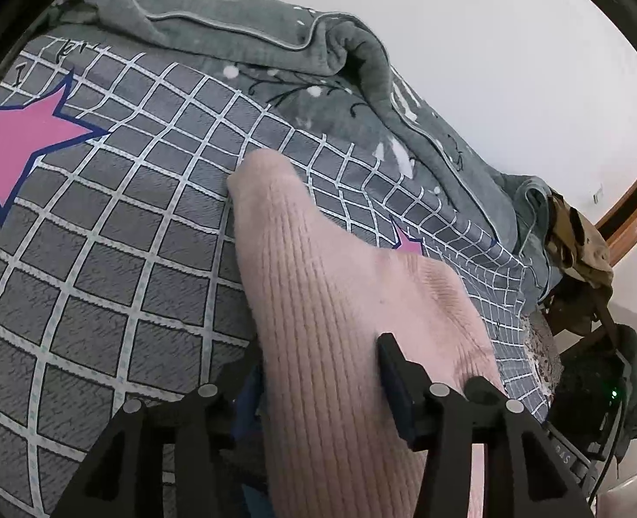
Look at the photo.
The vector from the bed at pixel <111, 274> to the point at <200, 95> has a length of 21.5 cm.
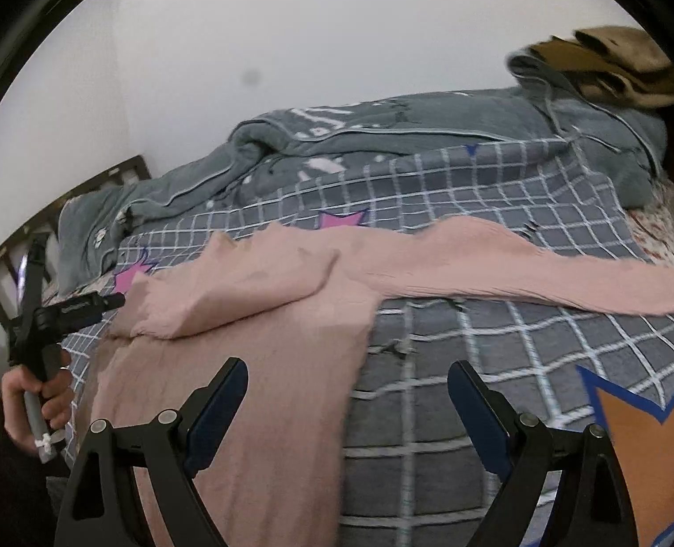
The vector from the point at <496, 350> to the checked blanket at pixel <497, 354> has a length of 0.3 cm.
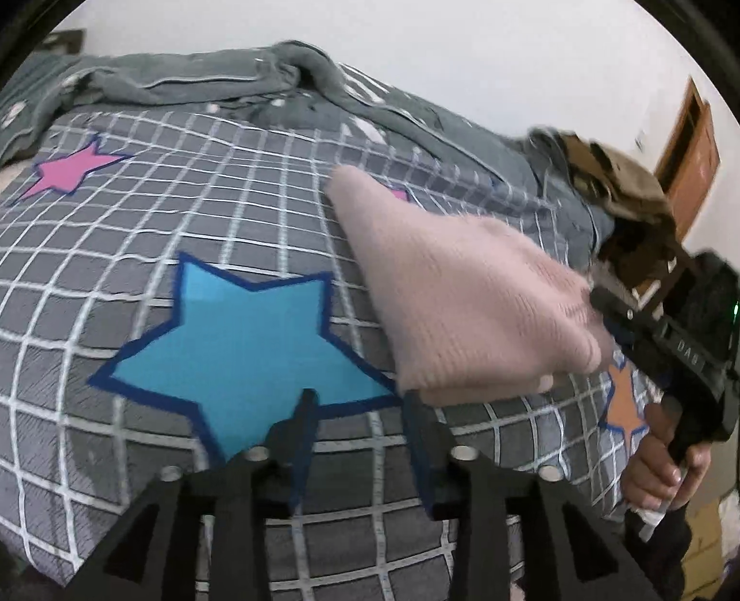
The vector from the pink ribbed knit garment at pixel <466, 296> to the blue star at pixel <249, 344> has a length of 12.3 cm.
